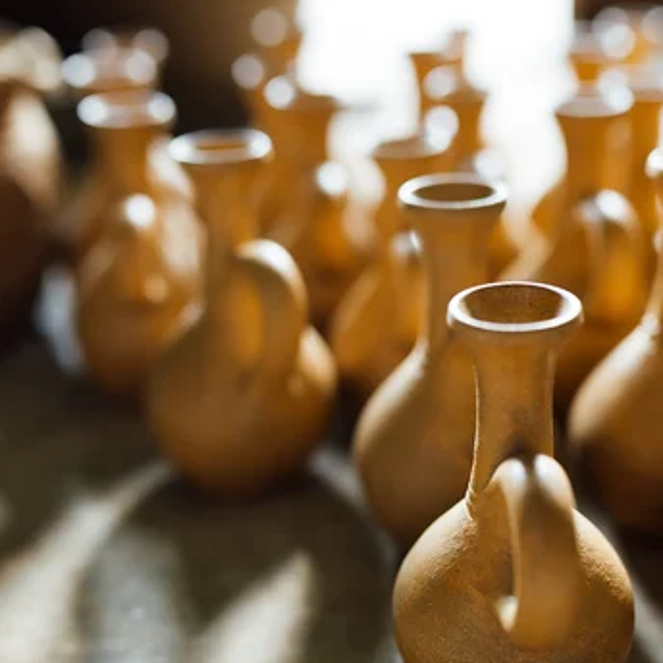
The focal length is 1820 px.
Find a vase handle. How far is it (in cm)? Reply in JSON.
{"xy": [540, 554], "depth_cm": 53.8}
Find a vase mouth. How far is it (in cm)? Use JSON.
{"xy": [513, 309], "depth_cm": 58.6}
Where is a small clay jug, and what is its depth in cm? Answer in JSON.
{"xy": [513, 548], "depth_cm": 54.7}
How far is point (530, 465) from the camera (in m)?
0.56
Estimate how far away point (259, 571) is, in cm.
71.8
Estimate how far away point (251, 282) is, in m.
0.72
